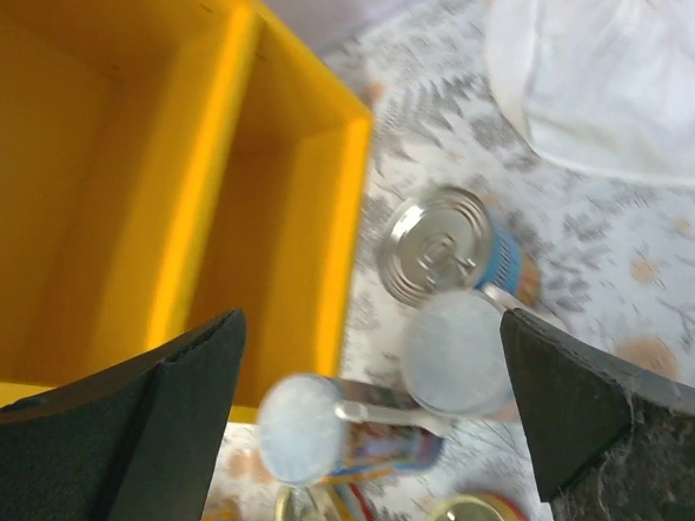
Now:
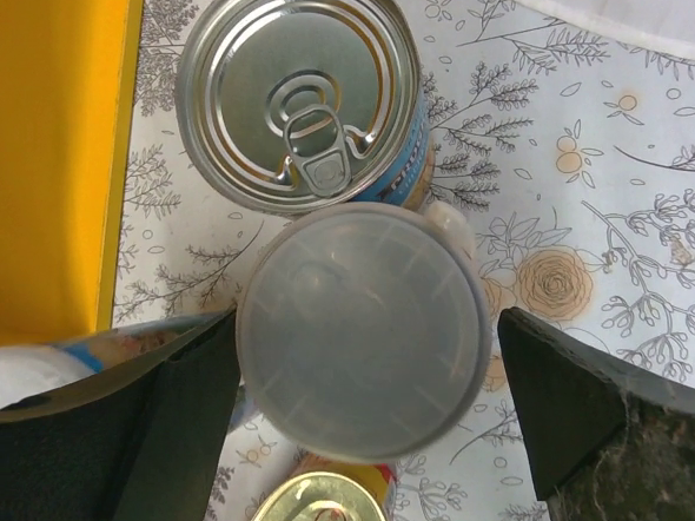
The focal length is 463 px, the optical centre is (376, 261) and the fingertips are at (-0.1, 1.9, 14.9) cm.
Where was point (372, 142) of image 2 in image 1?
[475, 266]
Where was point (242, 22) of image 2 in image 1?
[409, 219]
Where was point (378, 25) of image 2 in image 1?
[472, 208]
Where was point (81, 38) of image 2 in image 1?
[329, 236]
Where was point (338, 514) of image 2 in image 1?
out of view
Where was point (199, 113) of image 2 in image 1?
[388, 263]
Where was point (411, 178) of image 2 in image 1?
[509, 289]
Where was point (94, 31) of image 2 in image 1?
[336, 231]
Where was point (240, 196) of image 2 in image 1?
[404, 299]
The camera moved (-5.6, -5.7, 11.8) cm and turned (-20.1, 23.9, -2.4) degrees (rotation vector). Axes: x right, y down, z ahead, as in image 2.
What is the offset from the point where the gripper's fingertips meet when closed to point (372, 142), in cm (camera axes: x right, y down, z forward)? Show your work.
Match in image 1: (475, 266)
Lens distortion: small
Without the rotation = (475, 266) rotated by (20.1, -23.9, 2.4) degrees = (280, 95)
Shift in x = 280 - 372 = -92 px
Pixels from centre = 280 - 376 = -96 px
Depth = (focal length · move right - pixels from centre · move ahead) / shift = (463 · (-5.6) - (-96) · 11.8) / (-92) = (-2592.8 - (-1132.8)) / (-92) = -1460 / (-92) = 15.9 cm
Right of the camera = (x - centre x) · depth / focal length = (372 - 376) · 15.9 / 463 = -0.1 cm
Down from the camera = (y - centre y) · depth / focal length = (142 - 261) · 15.9 / 463 = -4.1 cm
Offset = (right, down, depth) - fingertips = (-0.1, -4.1, 15.9) - (-0.1, 1.9, 14.9) = (0.0, -6.0, 1.0) cm
If I closed now, would that point be between the fingertips? no
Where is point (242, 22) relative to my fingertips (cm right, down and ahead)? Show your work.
Match in image 1: (409, 219)
Lens distortion: small
Without the rotation = (409, 219) rotated by (20.1, -23.9, 2.4) degrees = (206, 28)
Shift in x = 206 - 242 = -36 px
Pixels from centre = 206 - 376 = -170 px
Depth = (focal length · move right - pixels from centre · move ahead) / shift = (463 · (-5.6) - (-170) · 11.8) / (-36) = (-2592.8 - (-2006)) / (-36) = -586.8 / (-36) = 16.3 cm
Right of the camera = (x - centre x) · depth / focal length = (242 - 376) · 16.3 / 463 = -4.7 cm
Down from the camera = (y - centre y) · depth / focal length = (22 - 261) · 16.3 / 463 = -8.4 cm
Offset = (right, down, depth) - fingertips = (-4.7, -8.4, 16.3) - (-0.1, 1.9, 14.9) = (-4.6, -10.3, 1.4) cm
If I closed now, would that point be between the fingertips? no
